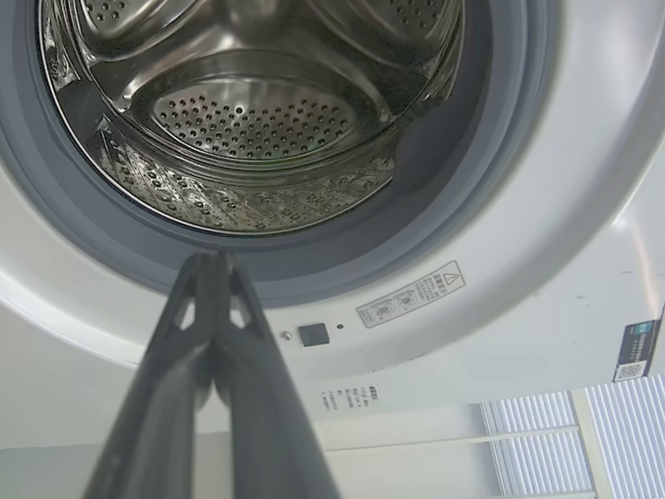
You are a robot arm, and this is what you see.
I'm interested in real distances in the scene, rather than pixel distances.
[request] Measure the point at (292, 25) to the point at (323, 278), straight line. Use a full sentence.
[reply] The real-world distance between the point at (292, 25) and the point at (323, 278) is approximately 40 cm.
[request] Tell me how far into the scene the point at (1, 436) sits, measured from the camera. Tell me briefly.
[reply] The camera depth at the point at (1, 436) is 45 cm.
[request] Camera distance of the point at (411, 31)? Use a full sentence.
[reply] The distance between the lens and the point at (411, 31) is 62 cm.
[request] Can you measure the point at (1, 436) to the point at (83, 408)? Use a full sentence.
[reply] As the crow flies, the point at (1, 436) to the point at (83, 408) is 13 cm.
